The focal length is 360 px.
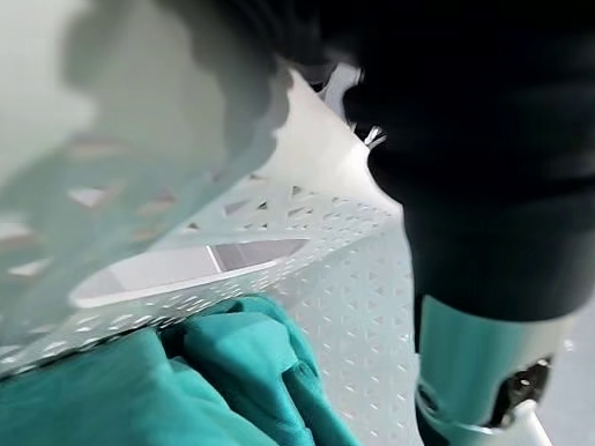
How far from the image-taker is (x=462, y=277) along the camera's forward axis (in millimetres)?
63

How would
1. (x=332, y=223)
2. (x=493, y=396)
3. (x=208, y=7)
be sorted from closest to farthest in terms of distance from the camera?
(x=208, y=7)
(x=493, y=396)
(x=332, y=223)

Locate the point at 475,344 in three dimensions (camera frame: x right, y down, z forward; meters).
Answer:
(0.034, 0.023, 0.068)

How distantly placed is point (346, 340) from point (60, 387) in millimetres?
176

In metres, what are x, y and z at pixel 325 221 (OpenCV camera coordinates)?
(0.010, 0.000, 0.137)

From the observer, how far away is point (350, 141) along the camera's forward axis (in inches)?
3.93

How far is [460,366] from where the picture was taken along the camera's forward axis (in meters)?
0.072

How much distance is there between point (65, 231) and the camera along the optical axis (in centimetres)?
5.4

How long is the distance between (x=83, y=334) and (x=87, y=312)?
14mm

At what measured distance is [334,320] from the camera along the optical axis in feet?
0.783

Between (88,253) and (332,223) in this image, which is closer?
(88,253)

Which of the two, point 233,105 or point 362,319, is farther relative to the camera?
point 362,319

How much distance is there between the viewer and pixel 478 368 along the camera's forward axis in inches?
2.75

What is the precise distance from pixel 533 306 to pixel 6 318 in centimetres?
9.4

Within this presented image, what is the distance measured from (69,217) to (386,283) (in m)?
0.220

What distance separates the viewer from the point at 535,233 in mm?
54

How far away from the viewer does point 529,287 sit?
0.059 meters
